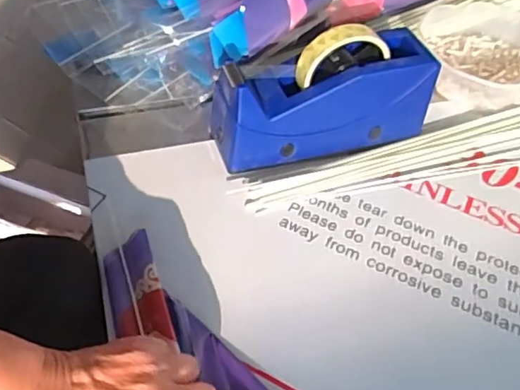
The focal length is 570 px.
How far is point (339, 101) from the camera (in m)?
0.500
